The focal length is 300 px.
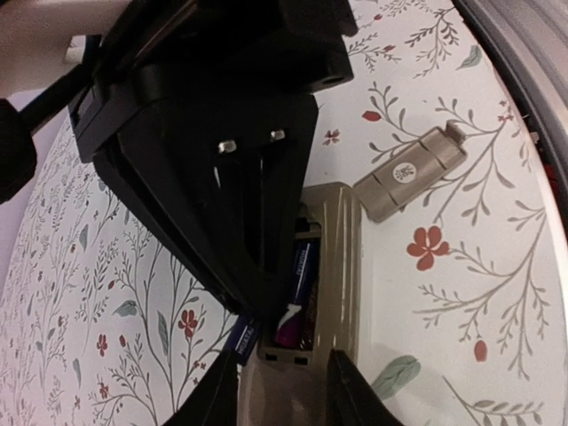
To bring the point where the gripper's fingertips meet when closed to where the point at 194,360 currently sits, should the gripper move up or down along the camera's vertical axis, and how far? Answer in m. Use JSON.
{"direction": "down", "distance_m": 0.031}

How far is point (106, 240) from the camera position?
235 mm

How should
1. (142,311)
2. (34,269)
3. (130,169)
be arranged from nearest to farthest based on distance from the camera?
(130,169) < (142,311) < (34,269)

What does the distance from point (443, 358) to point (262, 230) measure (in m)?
0.087

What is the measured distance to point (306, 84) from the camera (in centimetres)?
8.9

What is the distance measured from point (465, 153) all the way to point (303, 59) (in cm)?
9.3

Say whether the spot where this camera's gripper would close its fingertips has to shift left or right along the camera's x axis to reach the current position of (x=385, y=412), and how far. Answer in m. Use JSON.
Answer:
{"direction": "right", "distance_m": 0.024}

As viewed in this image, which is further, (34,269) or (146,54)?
(34,269)

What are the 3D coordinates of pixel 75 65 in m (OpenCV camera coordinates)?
(-0.064, -0.045, 0.072)

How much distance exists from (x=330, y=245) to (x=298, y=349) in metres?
0.042

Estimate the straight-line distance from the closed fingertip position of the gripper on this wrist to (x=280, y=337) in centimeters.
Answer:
1.6

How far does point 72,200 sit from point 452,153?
1.283ft

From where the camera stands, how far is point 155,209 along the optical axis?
89 millimetres

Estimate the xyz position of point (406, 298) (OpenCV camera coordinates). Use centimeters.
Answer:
(5.1, 3.6, 11.3)

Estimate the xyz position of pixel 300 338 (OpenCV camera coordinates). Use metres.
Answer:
(0.007, 0.049, 0.108)

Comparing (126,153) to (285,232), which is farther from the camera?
(285,232)

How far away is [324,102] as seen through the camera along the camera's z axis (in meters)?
0.179

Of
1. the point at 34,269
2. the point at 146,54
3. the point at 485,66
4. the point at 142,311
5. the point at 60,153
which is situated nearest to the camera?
the point at 146,54

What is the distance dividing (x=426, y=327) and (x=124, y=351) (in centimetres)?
18.7

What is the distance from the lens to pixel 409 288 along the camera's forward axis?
0.114 m

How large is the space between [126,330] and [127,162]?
151 millimetres

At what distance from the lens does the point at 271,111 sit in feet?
0.290

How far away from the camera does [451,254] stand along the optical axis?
0.111 m

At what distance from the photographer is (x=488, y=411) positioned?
0.078 metres

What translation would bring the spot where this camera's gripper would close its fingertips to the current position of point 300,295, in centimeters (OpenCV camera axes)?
(0.7, -1.8, 2.0)

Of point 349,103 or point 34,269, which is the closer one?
point 349,103

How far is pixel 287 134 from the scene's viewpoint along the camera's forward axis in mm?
97
